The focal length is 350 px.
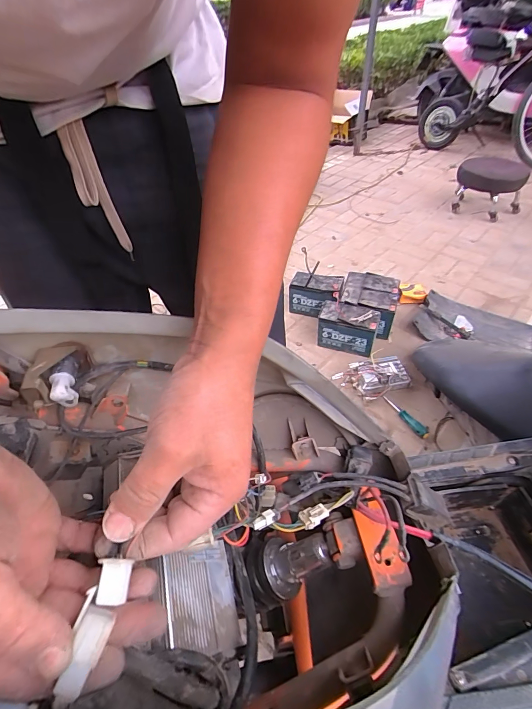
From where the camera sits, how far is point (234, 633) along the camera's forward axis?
27.7 cm

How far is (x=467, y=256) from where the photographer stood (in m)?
1.329

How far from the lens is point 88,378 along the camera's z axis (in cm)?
30.8

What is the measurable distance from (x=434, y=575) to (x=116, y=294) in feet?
1.487

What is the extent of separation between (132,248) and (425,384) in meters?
0.876

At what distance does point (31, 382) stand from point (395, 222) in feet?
5.448

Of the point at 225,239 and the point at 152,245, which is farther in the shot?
the point at 152,245

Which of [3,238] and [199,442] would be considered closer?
[199,442]

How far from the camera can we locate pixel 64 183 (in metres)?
0.331

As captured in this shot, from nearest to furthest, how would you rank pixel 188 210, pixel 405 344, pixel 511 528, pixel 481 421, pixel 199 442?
pixel 199 442, pixel 188 210, pixel 511 528, pixel 481 421, pixel 405 344

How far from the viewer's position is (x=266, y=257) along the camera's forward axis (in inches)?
9.02

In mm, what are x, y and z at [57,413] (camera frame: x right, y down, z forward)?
(-182, 51, 305)

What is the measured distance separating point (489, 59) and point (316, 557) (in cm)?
264.0

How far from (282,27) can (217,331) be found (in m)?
0.208

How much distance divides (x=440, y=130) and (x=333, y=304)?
165.3cm

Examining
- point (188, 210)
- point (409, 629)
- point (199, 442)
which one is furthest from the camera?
point (188, 210)

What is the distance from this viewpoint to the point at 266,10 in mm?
228

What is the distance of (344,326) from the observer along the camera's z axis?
105.5cm

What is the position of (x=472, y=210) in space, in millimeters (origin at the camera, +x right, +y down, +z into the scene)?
(884, -615, 1492)

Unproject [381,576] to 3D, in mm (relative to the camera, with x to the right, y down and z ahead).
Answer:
(96, 184, 290)

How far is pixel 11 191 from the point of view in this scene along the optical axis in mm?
325

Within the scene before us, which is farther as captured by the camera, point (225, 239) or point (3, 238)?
point (3, 238)

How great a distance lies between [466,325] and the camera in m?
1.082
